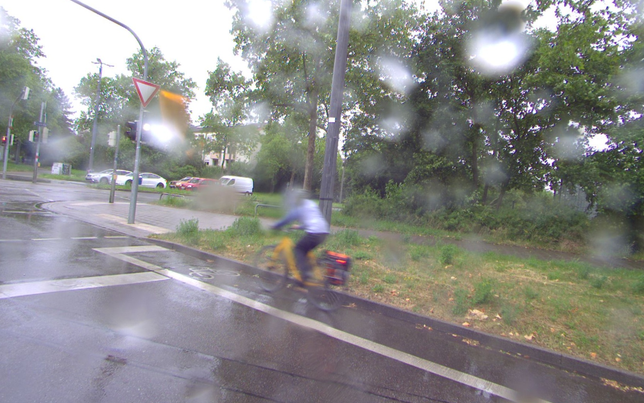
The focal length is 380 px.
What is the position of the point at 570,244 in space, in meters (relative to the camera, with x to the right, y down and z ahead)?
(8.48, 1.41, 12.58)

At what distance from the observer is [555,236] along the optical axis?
1280 cm

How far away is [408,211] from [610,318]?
1269cm

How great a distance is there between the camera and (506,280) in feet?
22.2

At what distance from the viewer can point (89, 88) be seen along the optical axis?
1547 inches

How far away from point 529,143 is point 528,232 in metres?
4.12

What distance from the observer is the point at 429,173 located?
1671 cm

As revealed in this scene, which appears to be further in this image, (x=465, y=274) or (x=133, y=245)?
(x=133, y=245)

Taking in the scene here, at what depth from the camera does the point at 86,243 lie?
7806mm

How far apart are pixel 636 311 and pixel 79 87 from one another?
45240mm

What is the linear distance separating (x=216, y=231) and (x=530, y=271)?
7.32m

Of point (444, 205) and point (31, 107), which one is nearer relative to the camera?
point (444, 205)

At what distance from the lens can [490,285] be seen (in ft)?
18.7

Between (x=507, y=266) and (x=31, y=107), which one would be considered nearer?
(x=507, y=266)

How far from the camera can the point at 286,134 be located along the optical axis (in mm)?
67074

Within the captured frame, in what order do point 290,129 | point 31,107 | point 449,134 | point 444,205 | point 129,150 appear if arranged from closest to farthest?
1. point 449,134
2. point 444,205
3. point 31,107
4. point 129,150
5. point 290,129

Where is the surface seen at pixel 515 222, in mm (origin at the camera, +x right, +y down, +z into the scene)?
(7180, 756, 13789)

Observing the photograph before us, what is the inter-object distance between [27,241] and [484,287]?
323 inches

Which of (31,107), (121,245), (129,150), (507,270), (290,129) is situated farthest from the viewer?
(290,129)

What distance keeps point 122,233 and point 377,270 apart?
21.8 ft

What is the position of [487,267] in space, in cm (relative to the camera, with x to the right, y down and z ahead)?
(340, 131, 768)

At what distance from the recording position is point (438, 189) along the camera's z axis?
62.7 ft

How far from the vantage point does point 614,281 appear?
6899 mm
